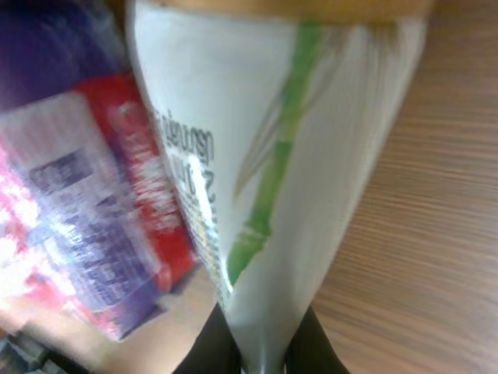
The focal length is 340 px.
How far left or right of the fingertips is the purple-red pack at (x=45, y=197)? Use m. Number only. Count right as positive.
-0.065
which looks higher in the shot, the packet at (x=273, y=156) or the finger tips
the packet at (x=273, y=156)
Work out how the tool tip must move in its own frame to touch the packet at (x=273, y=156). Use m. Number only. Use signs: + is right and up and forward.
(+0.003, +0.044, +0.003)
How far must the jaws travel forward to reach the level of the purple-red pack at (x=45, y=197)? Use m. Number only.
0.018
